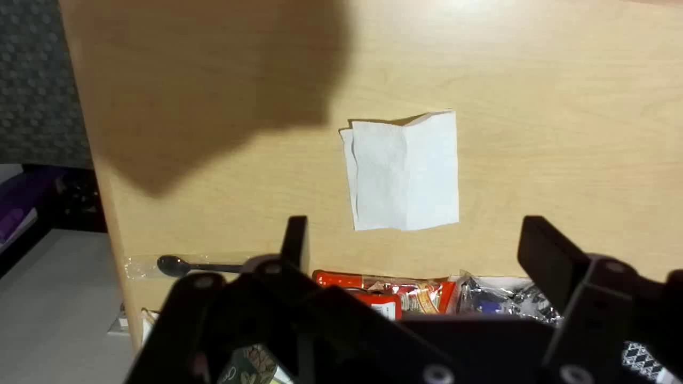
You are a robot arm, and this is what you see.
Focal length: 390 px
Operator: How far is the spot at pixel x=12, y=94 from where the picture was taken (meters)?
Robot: 1.086 meters
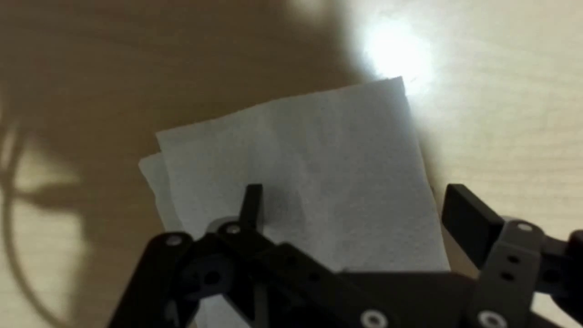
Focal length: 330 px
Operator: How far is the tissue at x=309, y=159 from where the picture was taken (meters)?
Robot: 0.175 meters
